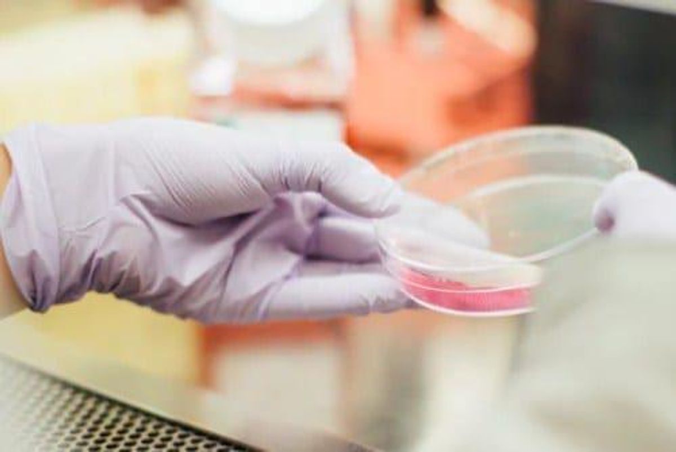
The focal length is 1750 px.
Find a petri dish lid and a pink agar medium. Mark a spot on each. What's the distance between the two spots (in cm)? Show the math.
Petri dish lid: at (501, 203), depth: about 67.5 cm
Pink agar medium: at (462, 293), depth: about 58.1 cm
Offset across the image: about 3.8 cm
Depth offset = 67.5 - 58.1 = 9.4 cm
Distance = sqrt(offset across the image^2 + depth offset^2) = sqrt(3.8^2 + 9.4^2) = 10.1 cm
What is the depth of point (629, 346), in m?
0.44
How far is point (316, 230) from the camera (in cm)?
63.1
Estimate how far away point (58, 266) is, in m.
0.59
